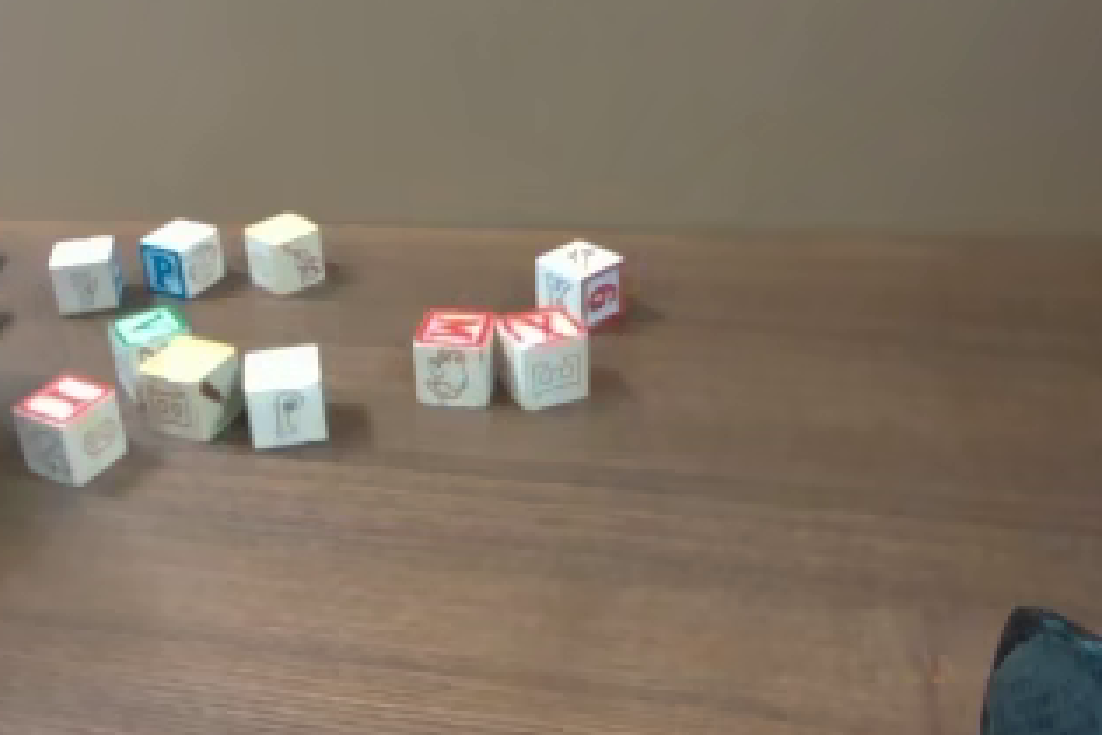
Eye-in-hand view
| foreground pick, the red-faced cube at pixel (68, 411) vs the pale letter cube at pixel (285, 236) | the red-faced cube |
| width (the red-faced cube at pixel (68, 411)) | 39 mm |
